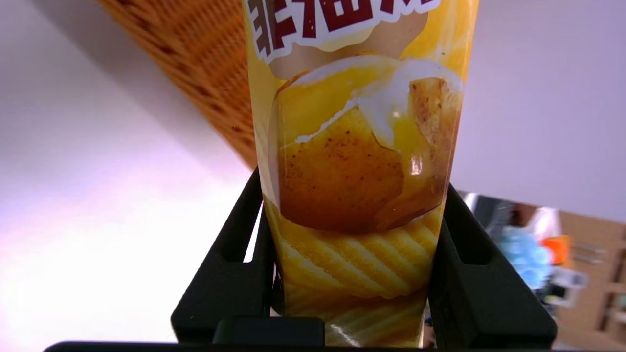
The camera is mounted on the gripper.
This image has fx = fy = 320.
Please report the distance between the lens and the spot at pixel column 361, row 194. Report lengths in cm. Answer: 7.6
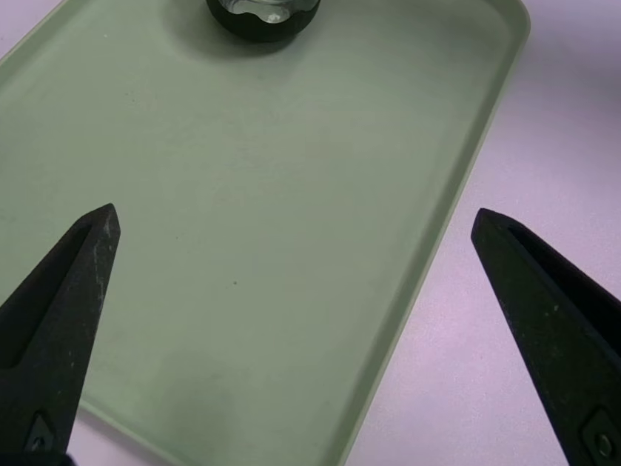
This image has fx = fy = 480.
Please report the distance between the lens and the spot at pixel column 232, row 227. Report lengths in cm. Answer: 25.9
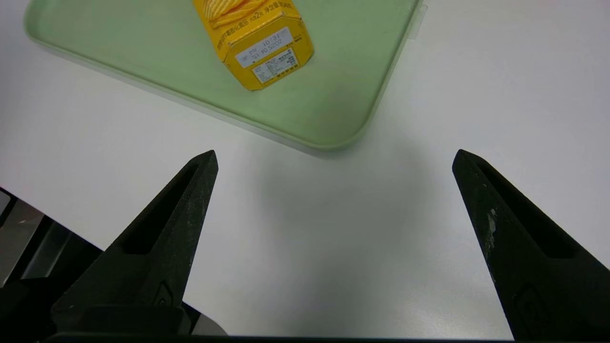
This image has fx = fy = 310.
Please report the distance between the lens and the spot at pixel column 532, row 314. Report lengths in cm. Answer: 7.0
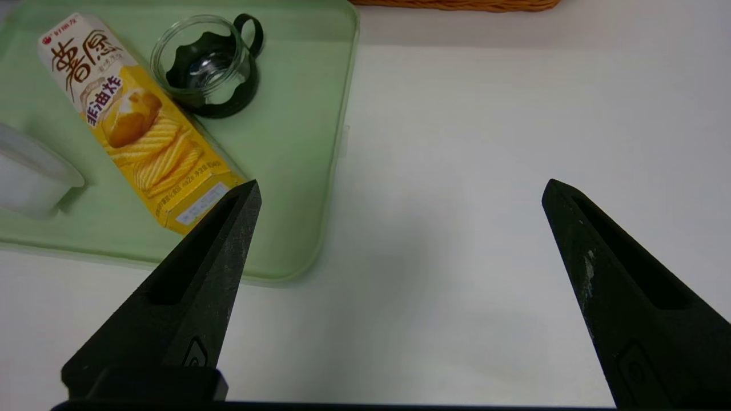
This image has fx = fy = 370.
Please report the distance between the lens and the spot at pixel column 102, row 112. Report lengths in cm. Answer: 27.3
